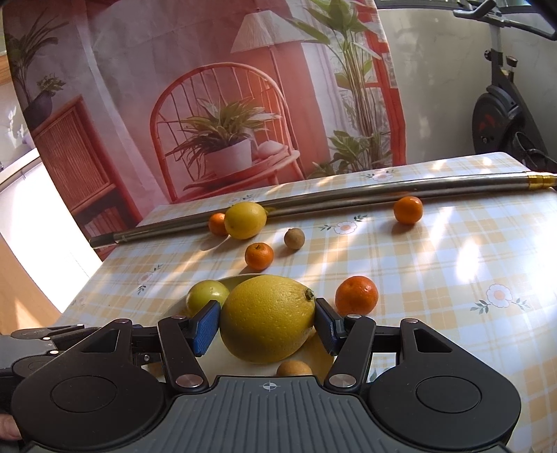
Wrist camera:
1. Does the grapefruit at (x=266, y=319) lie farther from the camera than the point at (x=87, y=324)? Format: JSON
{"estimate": false}
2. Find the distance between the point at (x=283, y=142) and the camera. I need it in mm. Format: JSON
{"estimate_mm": 762}
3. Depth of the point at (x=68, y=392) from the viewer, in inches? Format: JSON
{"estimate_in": 1.6}
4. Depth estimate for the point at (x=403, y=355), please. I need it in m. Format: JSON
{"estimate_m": 0.065}
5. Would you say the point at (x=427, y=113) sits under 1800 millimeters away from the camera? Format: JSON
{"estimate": true}
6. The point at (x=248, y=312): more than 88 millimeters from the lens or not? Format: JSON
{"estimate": true}
